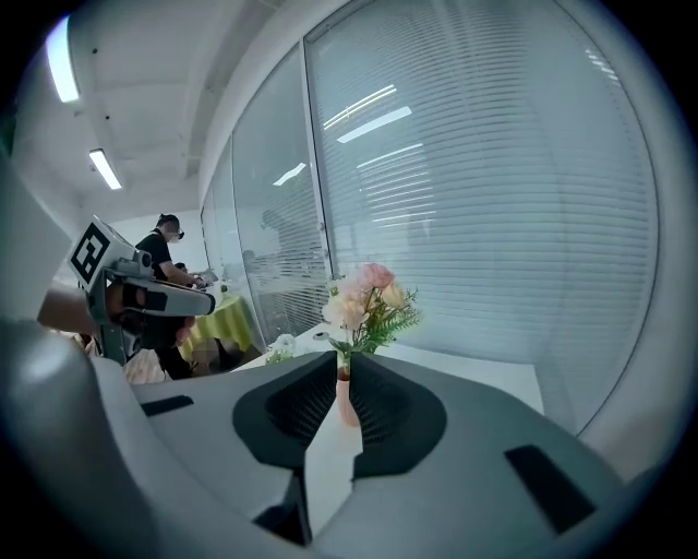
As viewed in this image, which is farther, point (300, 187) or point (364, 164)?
point (300, 187)

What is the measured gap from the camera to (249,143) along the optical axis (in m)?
0.913

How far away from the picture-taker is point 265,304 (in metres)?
1.251

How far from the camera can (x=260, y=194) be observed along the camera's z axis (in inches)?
36.38

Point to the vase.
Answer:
[346, 400]

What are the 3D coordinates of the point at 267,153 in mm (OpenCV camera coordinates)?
(-477, -714, 786)

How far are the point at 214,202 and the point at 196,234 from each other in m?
2.056

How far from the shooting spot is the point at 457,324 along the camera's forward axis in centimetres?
41.3

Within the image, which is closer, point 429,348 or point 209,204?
point 429,348

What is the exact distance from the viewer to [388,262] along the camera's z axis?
1.679 ft

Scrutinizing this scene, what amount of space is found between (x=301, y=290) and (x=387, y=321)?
68.5 cm

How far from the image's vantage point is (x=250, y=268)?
1279 mm

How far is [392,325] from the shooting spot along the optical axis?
24.6cm

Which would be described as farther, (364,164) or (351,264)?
(351,264)

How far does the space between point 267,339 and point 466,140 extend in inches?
73.72

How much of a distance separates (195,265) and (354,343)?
432.3cm

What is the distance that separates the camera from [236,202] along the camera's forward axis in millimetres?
1218

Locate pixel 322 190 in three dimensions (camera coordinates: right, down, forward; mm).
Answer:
(-104, -329, 601)
